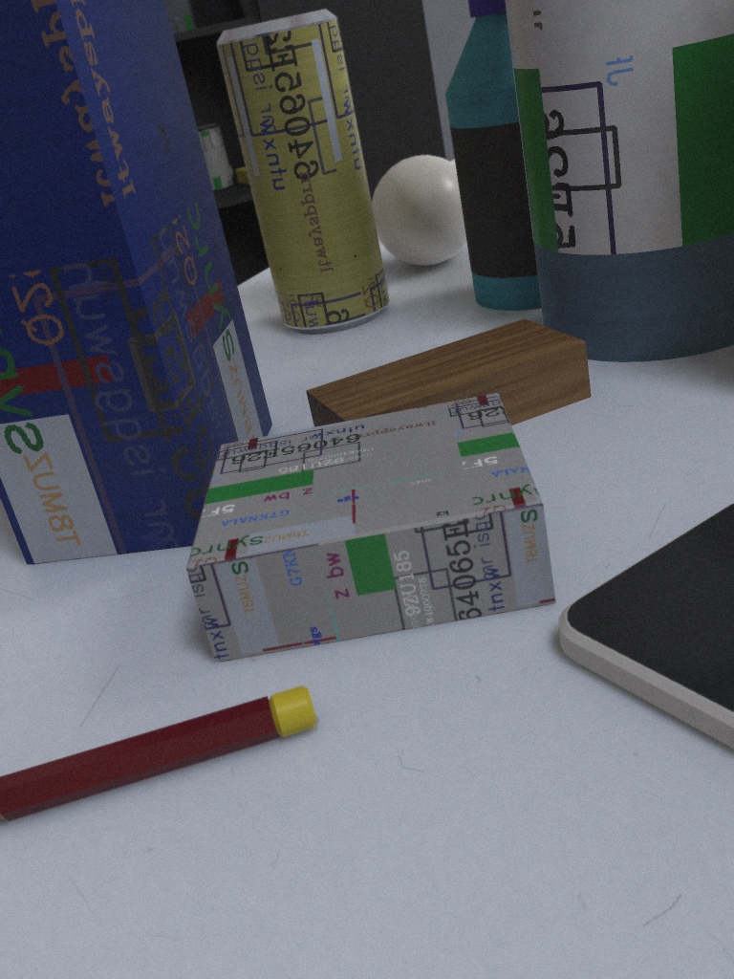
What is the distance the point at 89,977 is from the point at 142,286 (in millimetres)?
167

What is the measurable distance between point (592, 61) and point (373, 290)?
0.541 feet

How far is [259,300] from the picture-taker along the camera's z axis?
54.5cm

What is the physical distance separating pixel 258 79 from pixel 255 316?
0.13m

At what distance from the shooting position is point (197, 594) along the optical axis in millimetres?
231

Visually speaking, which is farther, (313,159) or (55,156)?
(313,159)

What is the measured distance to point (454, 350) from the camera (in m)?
0.35

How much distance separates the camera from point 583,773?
7.27 inches

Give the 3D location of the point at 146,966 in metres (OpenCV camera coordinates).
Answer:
(-0.037, 0.079, 0.165)

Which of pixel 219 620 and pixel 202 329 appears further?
pixel 202 329

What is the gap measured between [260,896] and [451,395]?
0.18 m

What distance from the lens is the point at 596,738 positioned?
0.630 feet

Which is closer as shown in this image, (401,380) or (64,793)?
(64,793)

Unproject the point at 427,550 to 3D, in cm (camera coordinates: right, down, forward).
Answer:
(1.4, 1.4, 22.7)

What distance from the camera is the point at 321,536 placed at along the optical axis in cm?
22.7

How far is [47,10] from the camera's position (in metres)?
0.23

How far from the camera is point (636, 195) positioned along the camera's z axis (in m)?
0.33
